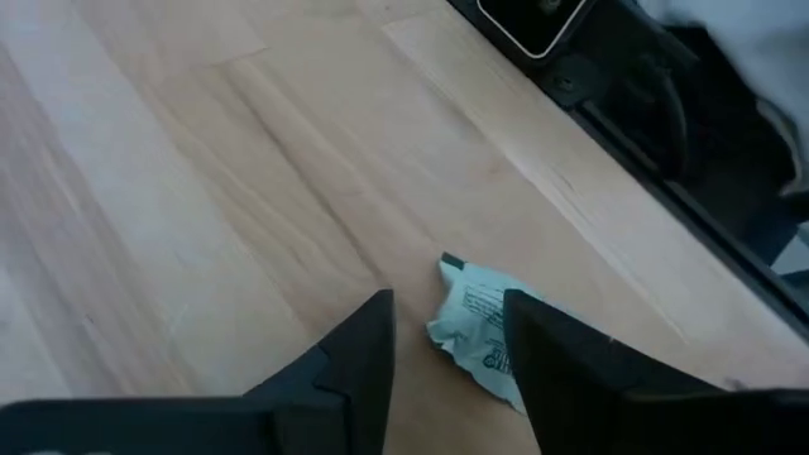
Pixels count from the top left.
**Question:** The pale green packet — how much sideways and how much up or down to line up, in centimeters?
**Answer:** 0.6cm to the right and 1.0cm down in the gripper's frame.

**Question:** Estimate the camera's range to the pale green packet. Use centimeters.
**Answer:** Depth: 11.5cm.

